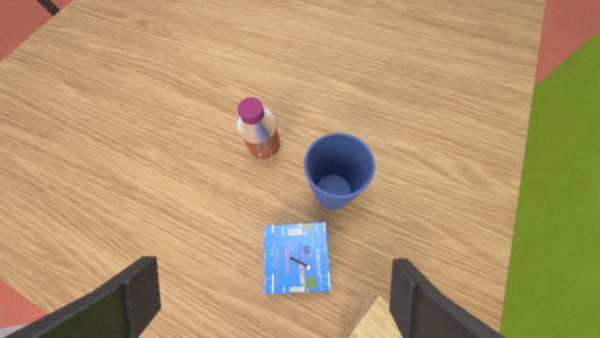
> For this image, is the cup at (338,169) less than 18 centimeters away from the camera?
no
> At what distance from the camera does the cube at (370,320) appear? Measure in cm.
23.8 centimeters
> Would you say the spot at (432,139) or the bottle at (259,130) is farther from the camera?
the spot at (432,139)
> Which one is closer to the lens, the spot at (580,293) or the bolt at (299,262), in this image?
the bolt at (299,262)
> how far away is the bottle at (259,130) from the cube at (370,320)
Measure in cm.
23.5 centimeters
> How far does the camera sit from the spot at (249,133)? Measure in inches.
11.9 inches
